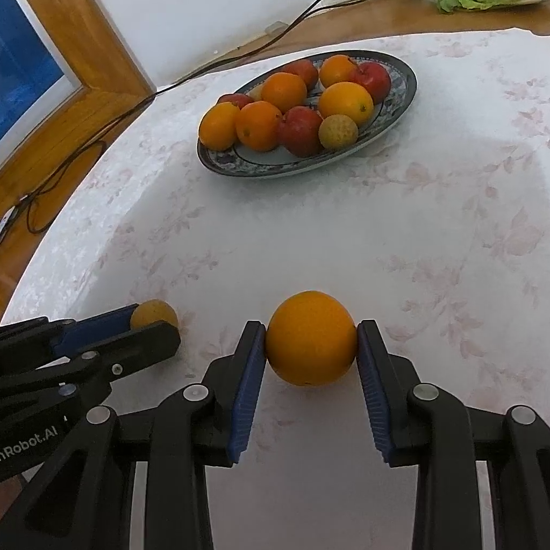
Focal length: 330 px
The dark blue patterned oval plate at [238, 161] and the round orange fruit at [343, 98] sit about 9 cm from each other.
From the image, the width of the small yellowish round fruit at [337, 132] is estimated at 2 cm.
